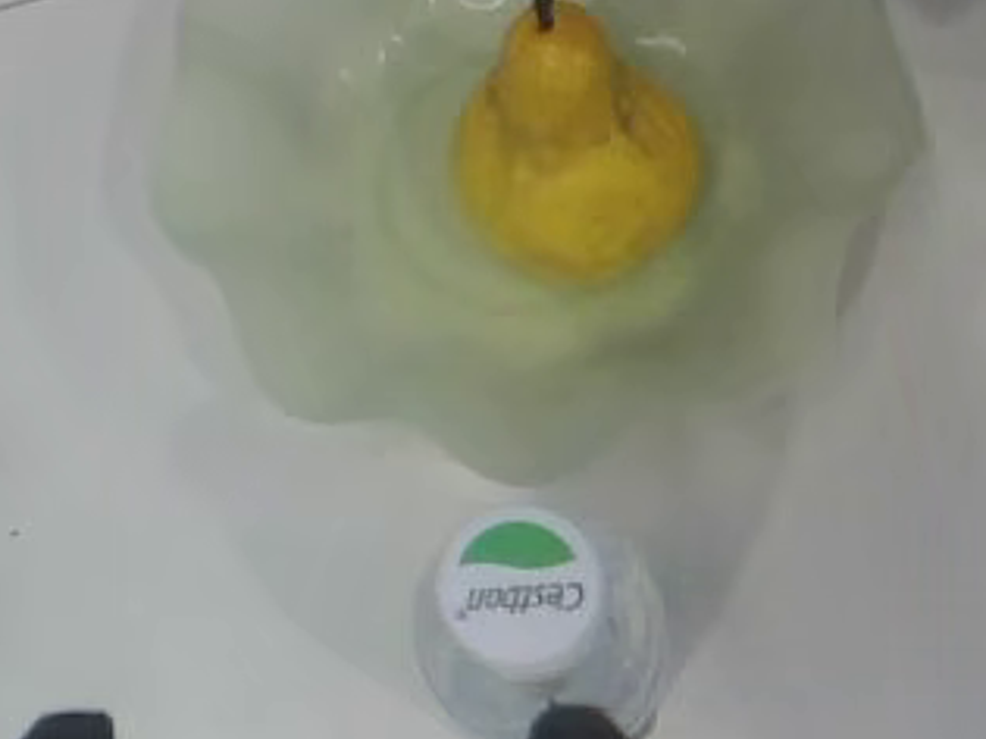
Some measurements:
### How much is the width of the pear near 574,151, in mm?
~74 millimetres

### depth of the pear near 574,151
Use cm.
~42.5 centimetres

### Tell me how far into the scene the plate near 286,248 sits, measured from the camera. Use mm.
~477 millimetres

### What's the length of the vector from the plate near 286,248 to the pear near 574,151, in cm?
~9.7 centimetres

